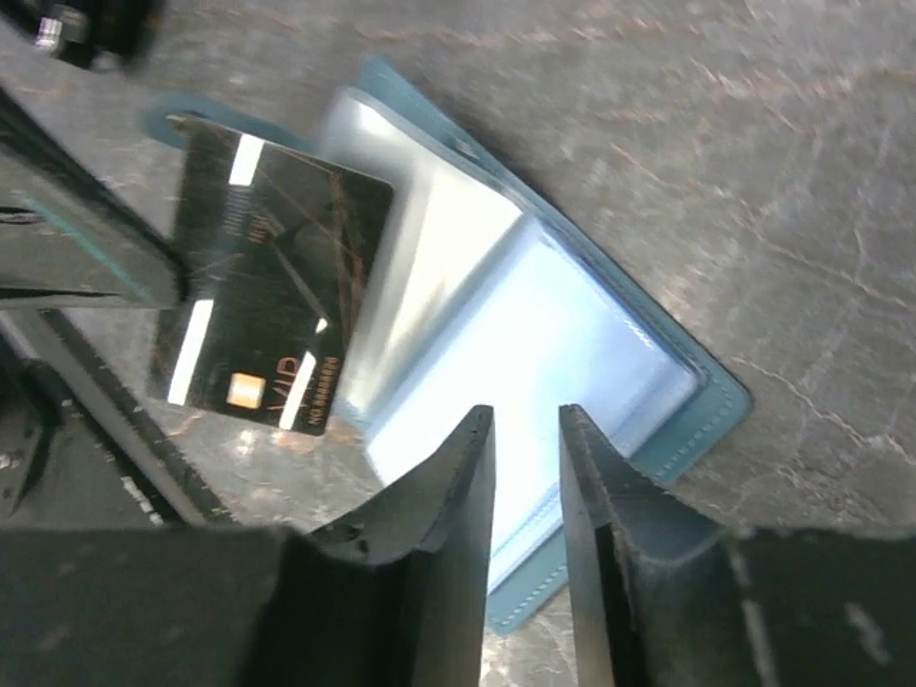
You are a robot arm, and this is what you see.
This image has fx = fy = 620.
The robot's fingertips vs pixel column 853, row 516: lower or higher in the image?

Higher

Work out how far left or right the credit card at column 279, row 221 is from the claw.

6.8 cm left

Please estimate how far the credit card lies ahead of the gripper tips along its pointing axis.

About 5.2 cm

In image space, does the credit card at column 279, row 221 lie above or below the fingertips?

Above

